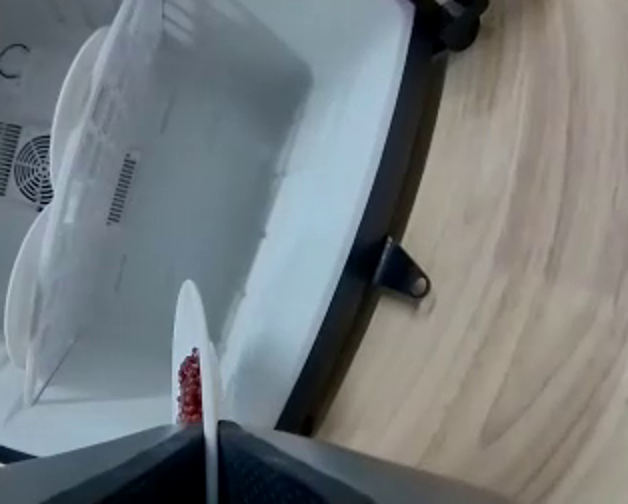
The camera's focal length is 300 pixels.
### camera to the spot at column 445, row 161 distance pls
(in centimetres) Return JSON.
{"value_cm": 21}

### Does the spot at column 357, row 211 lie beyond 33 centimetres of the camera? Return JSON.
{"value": false}

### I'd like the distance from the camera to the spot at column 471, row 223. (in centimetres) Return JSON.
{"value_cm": 18}

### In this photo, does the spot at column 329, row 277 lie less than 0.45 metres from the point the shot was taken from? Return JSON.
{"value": true}

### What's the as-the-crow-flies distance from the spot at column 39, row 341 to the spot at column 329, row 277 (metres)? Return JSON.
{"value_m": 0.21}

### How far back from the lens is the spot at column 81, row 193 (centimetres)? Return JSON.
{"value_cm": 17}

